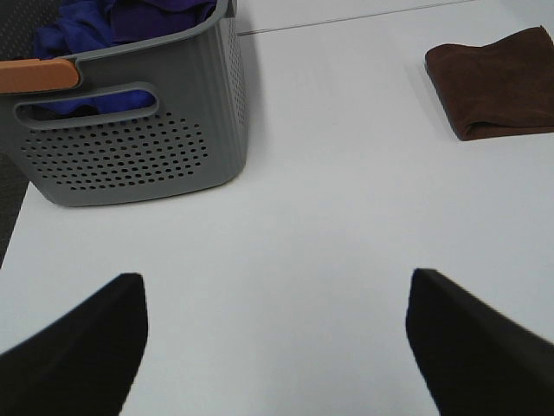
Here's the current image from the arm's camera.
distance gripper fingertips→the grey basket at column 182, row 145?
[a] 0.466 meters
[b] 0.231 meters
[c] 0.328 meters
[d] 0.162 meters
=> c
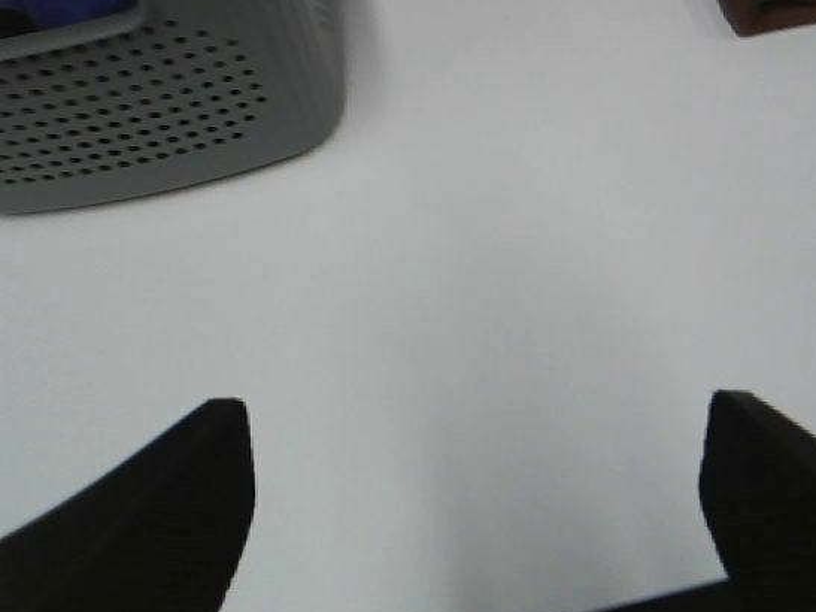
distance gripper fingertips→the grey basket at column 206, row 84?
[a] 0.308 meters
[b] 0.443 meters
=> a
